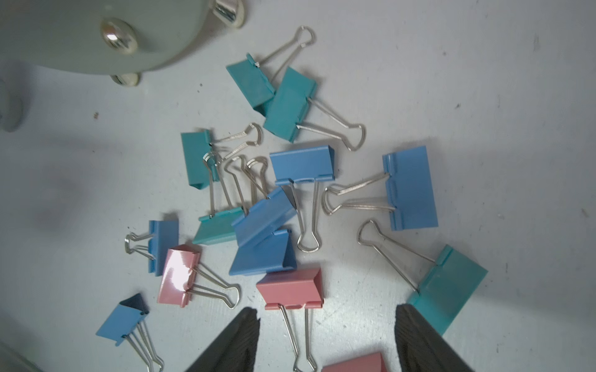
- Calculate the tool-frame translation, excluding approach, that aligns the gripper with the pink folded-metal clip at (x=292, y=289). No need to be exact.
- 0.02 metres left / 0.04 metres down
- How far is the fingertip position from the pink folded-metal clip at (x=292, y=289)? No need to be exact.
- 0.06 metres
